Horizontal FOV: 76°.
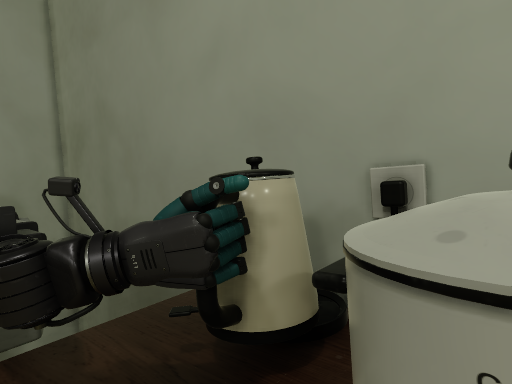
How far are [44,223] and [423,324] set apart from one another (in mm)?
1593

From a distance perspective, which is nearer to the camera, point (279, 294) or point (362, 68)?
point (279, 294)

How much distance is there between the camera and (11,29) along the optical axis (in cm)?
133.2

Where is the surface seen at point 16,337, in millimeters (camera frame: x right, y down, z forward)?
(-493, 299, 674)

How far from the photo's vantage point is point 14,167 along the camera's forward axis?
132.6cm

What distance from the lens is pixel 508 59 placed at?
0.421m

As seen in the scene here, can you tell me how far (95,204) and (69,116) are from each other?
0.410m

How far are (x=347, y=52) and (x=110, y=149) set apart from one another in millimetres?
900

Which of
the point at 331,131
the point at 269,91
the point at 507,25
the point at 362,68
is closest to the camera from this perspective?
the point at 507,25

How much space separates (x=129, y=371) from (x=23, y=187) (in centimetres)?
123.8

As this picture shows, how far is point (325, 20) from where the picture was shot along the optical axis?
1.913ft

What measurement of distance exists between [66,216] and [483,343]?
1634 mm

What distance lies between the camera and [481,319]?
0.123m

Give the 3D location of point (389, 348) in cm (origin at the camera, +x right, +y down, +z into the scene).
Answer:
(6.5, 7.6, 15.9)

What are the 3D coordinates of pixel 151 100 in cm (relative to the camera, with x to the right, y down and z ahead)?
(-30.7, -26.9, 96.4)

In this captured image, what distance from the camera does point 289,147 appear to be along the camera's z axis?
65.5cm

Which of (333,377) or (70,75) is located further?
(70,75)

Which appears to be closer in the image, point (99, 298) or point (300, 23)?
point (99, 298)

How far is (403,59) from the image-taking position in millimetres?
504

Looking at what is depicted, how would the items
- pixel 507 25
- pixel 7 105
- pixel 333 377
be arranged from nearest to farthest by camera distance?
pixel 333 377
pixel 507 25
pixel 7 105

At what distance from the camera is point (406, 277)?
0.145 metres

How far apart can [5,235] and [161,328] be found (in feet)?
0.900

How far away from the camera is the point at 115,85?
3.601ft
